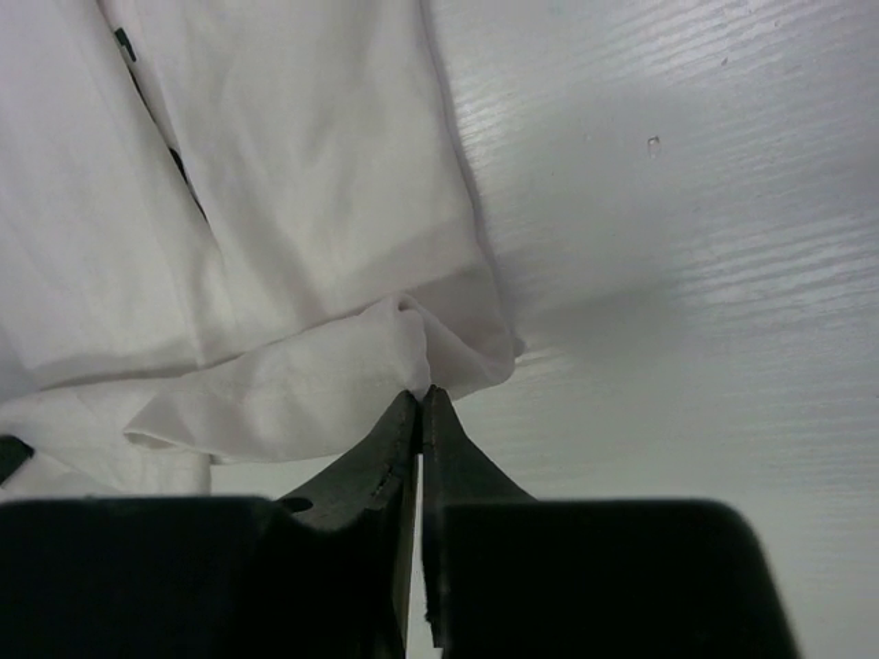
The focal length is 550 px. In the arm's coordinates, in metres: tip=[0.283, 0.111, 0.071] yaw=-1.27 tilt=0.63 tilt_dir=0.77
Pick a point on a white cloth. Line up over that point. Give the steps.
White cloth: at (254, 332)
Where the gripper would land: (431, 393)
Error right in the picture ≈ -0.079 m
Error up in the picture ≈ 0.003 m
Picture right, in the arm's axes = (cos(yaw), sin(yaw)) = (cos(-1.27), sin(-1.27)) = (0.296, -0.955)
Picture up, in the arm's axes = (-sin(yaw), cos(yaw)) = (0.955, 0.296)
Move = error right × picture right + error up × picture up = -0.079 × (0.296, -0.955) + 0.003 × (0.955, 0.296) = (-0.021, 0.076) m
Goal = tip + move = (0.283, 0.111) + (-0.021, 0.076) = (0.262, 0.187) m
Distance to move = √((-0.021)² + 0.076²) = 0.079 m
Lined up before the move (within 0.02 m)? 0.079 ≥ 0.02, so no
